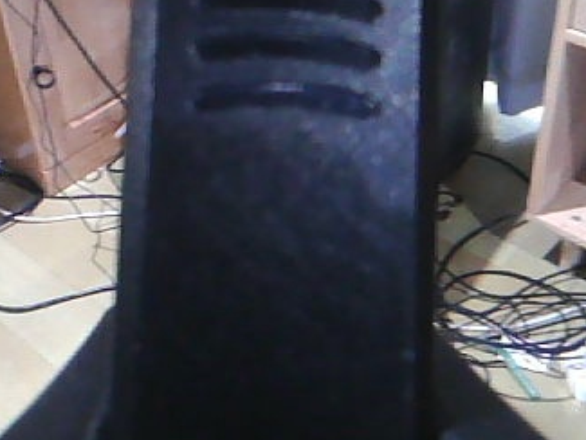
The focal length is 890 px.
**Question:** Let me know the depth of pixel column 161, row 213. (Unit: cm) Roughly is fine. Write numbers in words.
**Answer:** nine centimetres

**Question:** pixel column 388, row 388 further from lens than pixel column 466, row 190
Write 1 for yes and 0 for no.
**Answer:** 0

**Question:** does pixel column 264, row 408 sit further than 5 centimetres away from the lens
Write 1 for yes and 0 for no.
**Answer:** 1

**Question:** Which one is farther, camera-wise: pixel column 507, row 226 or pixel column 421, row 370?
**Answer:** pixel column 507, row 226

